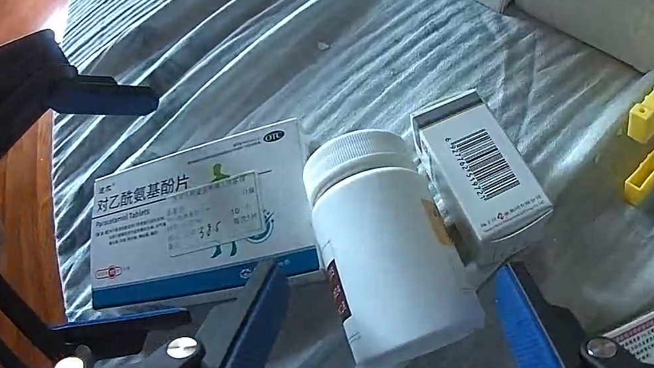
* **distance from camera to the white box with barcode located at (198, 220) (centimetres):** 16.4
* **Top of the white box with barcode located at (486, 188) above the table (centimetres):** 3.3
